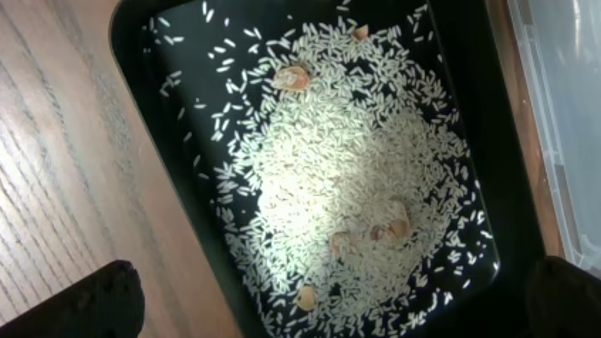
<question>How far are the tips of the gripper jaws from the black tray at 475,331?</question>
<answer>About 27.5 centimeters.</answer>
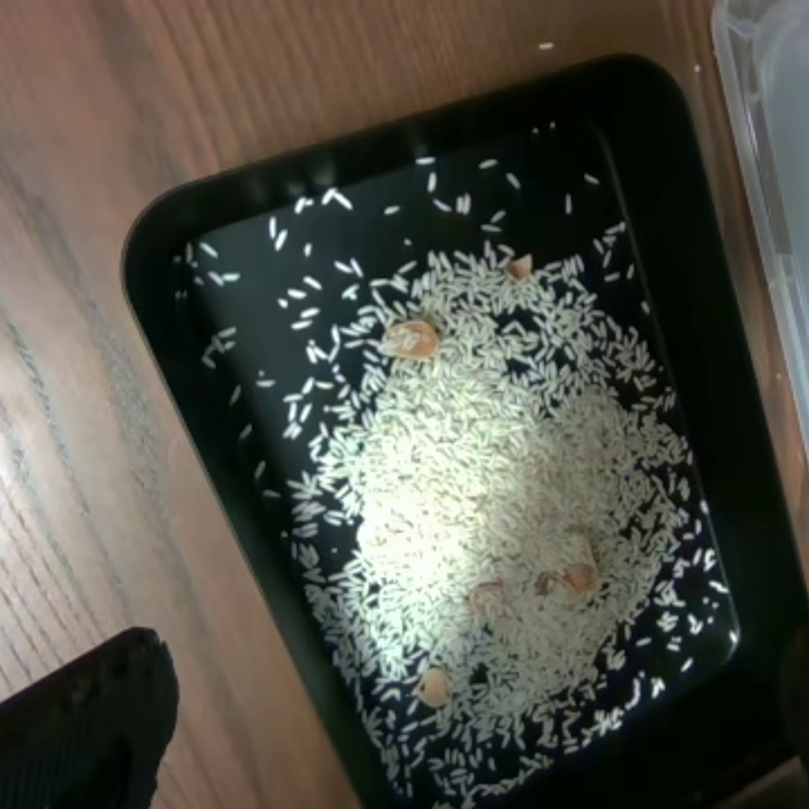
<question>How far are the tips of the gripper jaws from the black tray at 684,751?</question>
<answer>About 27.2 centimeters.</answer>
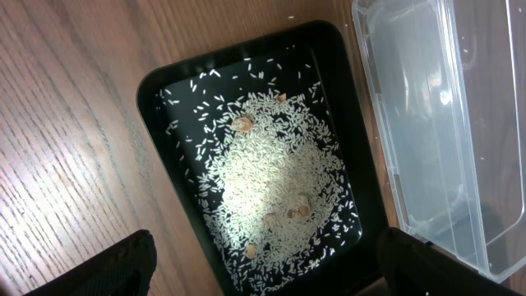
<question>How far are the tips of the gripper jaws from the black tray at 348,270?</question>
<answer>About 27.5 centimeters.</answer>
